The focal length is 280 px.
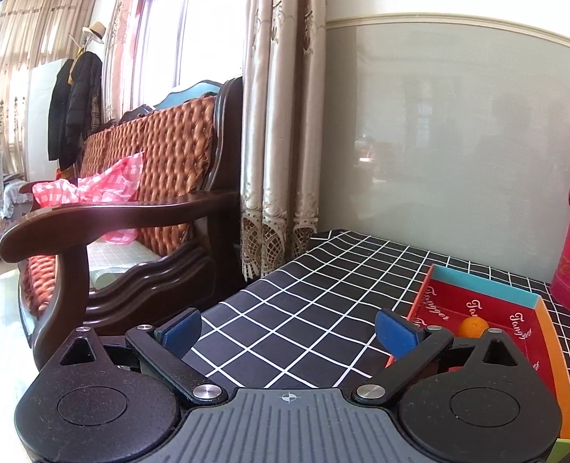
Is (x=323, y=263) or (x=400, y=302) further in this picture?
(x=323, y=263)

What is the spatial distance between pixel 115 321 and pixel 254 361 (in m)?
0.418

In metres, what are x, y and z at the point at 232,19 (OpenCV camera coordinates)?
(-0.210, -0.843, 0.852)

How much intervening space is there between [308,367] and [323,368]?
1.4cm

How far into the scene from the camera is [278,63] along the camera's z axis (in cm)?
50.8

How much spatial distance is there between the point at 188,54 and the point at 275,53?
32.15 inches

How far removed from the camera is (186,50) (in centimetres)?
105.0

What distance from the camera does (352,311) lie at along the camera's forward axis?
320mm

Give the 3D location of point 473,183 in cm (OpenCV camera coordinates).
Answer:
(38.4, -10.3, 46.7)

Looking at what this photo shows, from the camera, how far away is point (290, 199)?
620mm

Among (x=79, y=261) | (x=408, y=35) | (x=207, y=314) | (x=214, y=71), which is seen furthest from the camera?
(x=214, y=71)

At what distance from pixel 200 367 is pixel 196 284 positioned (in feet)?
1.537

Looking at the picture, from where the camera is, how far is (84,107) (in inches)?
54.12

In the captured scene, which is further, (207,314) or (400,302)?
(400,302)

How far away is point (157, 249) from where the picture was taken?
77.9cm

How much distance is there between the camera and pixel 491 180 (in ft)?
1.447

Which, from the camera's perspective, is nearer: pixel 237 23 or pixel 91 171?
pixel 237 23

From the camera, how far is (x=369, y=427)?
0.046 meters

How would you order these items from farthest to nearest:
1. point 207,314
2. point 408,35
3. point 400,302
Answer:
point 408,35 > point 400,302 > point 207,314

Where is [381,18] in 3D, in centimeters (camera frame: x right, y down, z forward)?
(22.4, -51.0, 48.6)

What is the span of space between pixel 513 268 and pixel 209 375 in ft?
1.931

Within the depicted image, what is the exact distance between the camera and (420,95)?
1.623 feet

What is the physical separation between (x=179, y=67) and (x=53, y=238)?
1095 millimetres
